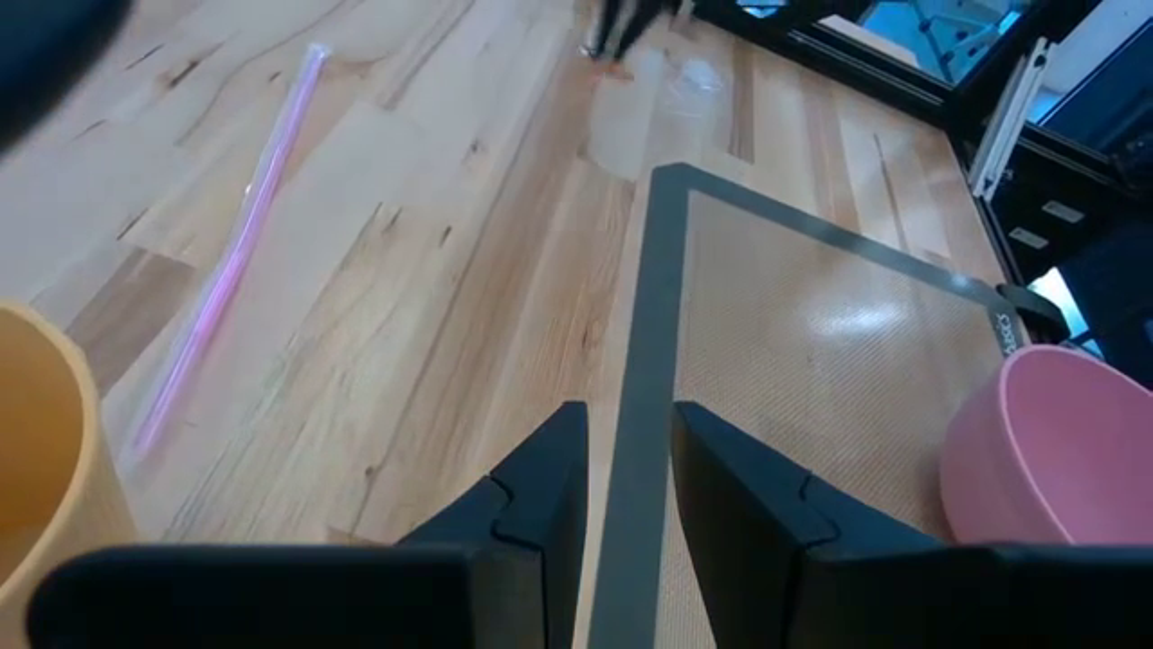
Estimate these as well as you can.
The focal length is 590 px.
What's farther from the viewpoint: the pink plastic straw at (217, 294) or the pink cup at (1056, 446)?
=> pink cup
